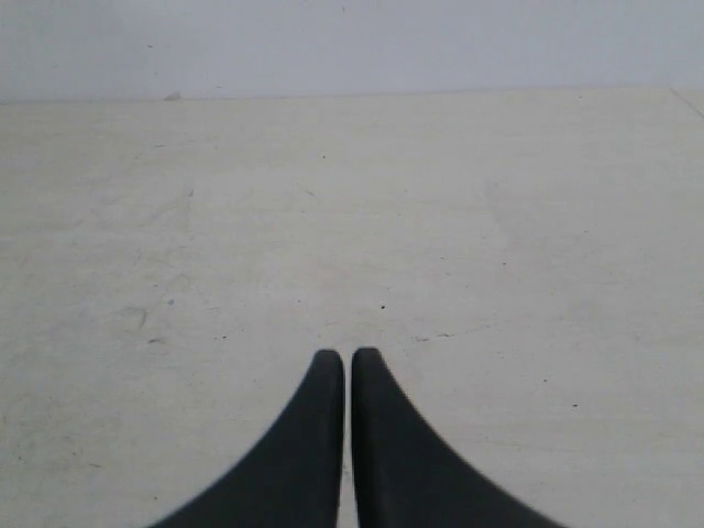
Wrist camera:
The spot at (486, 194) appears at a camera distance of 47.5 cm.
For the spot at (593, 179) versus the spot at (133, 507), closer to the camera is the spot at (133, 507).
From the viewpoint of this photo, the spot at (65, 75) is 64.3 cm away.
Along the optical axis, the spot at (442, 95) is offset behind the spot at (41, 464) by 35.6 cm.
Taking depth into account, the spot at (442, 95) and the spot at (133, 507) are 53.0 cm apart.
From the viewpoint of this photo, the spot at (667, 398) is 30.5 cm away.
